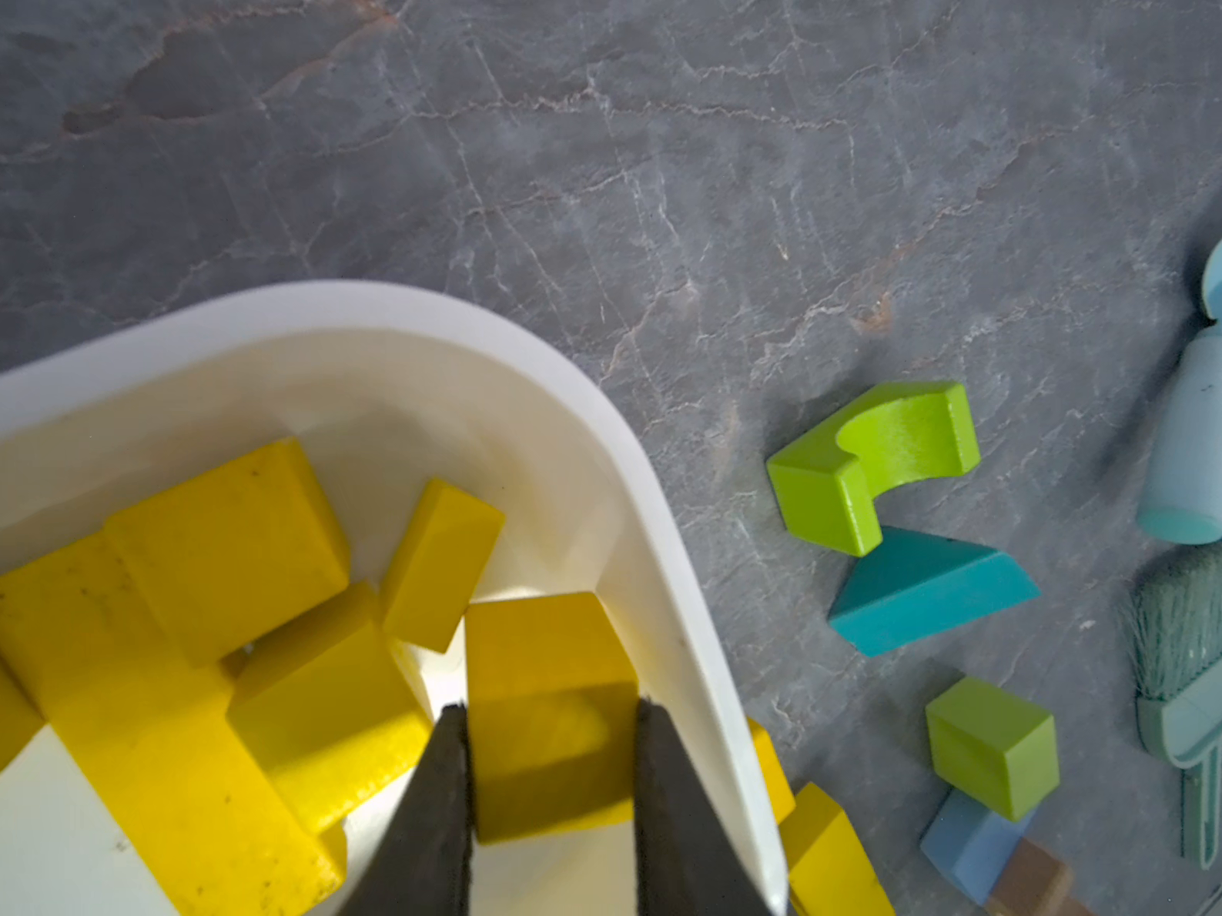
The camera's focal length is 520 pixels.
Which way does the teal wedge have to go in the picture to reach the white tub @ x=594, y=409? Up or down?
up
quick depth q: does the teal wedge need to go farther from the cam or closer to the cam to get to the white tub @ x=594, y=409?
closer
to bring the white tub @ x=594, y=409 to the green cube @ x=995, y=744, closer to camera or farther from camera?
farther
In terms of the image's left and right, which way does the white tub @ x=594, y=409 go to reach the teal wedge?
right
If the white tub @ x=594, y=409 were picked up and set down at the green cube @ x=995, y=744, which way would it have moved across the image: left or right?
right
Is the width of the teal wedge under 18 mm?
no
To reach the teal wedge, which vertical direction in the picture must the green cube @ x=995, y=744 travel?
up
